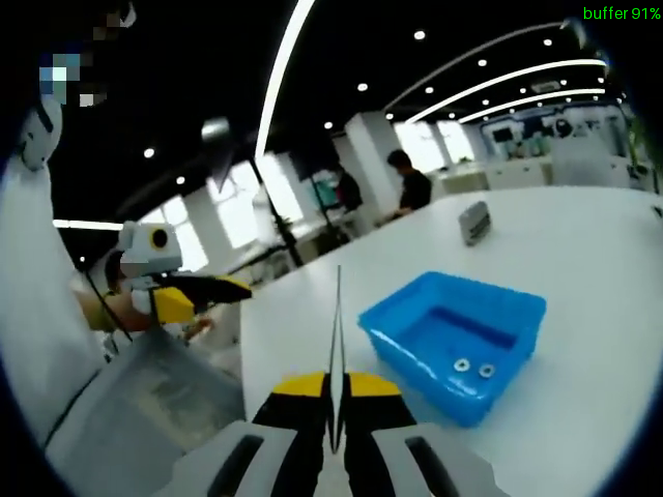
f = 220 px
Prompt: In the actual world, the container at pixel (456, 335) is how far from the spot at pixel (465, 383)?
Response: approximately 0.069 m

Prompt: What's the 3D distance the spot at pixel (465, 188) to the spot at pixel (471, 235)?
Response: approximately 3.036 m

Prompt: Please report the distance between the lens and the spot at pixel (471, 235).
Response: approximately 0.394 m

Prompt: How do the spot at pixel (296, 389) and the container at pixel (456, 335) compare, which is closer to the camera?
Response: the spot at pixel (296, 389)

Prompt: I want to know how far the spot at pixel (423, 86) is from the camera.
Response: approximately 2.968 m

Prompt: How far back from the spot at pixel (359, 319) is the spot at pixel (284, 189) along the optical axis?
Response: approximately 3.873 m

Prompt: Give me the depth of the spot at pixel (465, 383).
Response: approximately 0.150 m

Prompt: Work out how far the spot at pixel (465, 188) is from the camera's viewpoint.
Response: approximately 2.703 m

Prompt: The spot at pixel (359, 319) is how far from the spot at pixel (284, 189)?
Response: approximately 4.301 m

